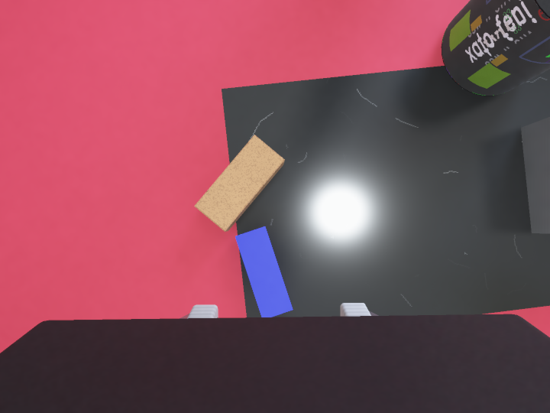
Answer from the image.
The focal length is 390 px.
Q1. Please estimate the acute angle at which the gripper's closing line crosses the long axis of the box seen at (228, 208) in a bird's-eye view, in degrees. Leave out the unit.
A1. 49

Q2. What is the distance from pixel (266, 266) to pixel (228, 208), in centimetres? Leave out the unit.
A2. 5.3

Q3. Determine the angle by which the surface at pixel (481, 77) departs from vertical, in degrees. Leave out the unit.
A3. 0

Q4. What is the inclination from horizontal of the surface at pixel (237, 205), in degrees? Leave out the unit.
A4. 0

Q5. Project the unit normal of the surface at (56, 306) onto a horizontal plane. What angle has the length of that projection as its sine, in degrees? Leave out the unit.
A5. 0

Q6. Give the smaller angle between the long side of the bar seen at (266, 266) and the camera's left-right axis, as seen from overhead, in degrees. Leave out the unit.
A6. 71

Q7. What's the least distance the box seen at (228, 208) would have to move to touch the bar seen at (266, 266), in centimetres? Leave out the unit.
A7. 0.7

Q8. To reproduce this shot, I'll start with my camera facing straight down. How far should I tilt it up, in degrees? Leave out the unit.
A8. 3

